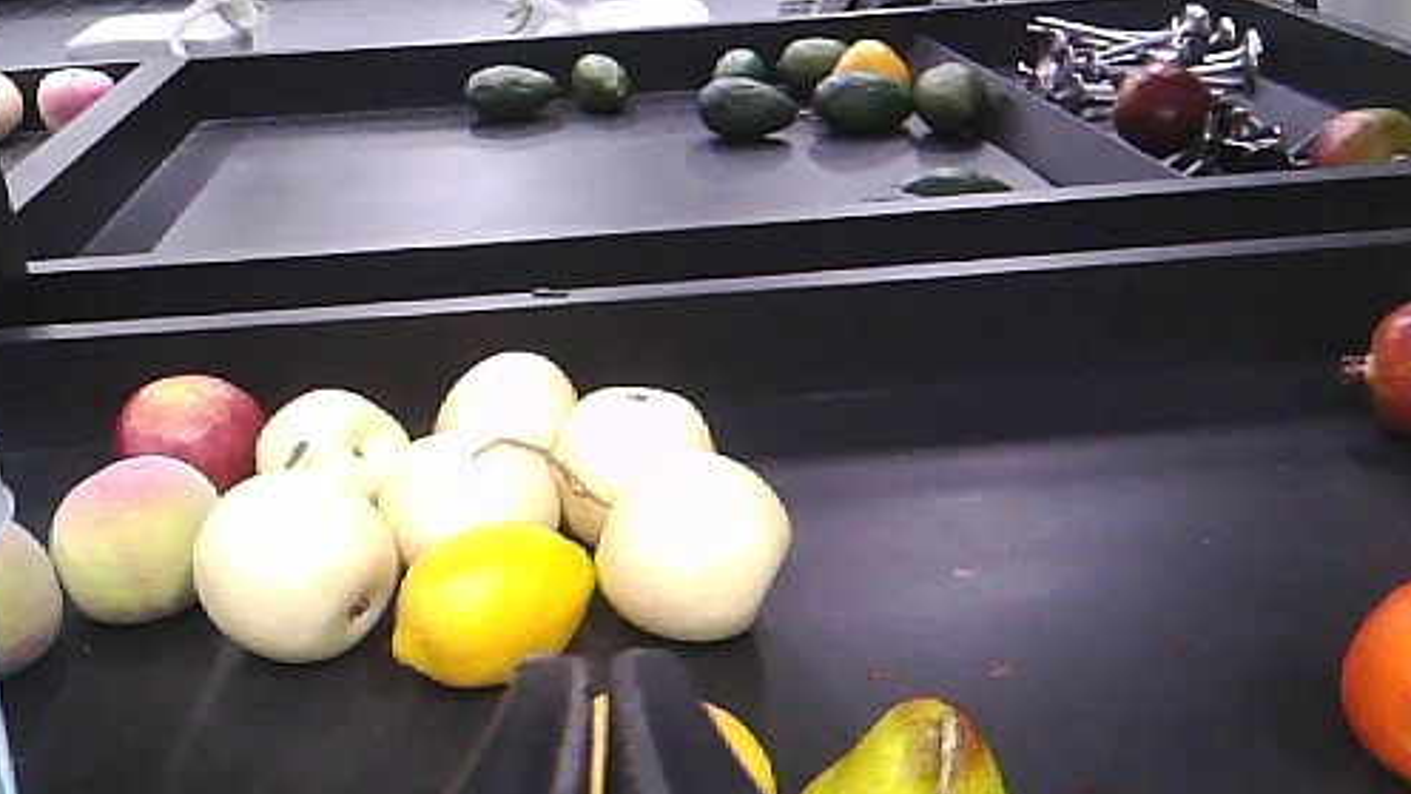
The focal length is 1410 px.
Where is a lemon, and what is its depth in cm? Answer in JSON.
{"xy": [496, 596], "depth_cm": 57.5}
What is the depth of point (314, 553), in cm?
59.2
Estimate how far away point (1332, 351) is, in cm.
84.1
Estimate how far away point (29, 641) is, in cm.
61.7
